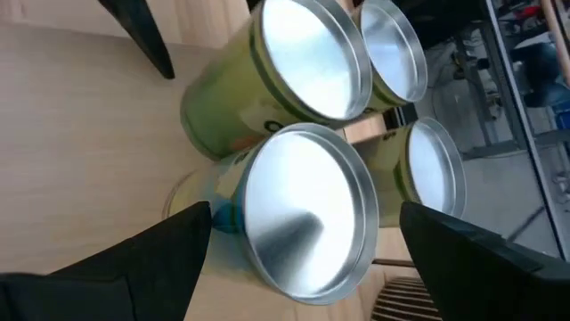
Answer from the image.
Operator: From the camera's point of view, is pixel (477, 45) or pixel (34, 82) farther away?
Robot: pixel (477, 45)
Operator: closer one? pixel (42, 108) / pixel (487, 62)
Robot: pixel (42, 108)
Operator: For the log: distance between pixel (477, 45) and pixel (553, 141)?
Robot: roughly 98 centimetres
Operator: Guess how far pixel (459, 48) is from the lens.
Robot: roughly 248 centimetres
Operator: Depth estimate for pixel (553, 141), please.
Robot: roughly 221 centimetres
Operator: Less than 8 centimetres between the lens and pixel (150, 70)?
Robot: no
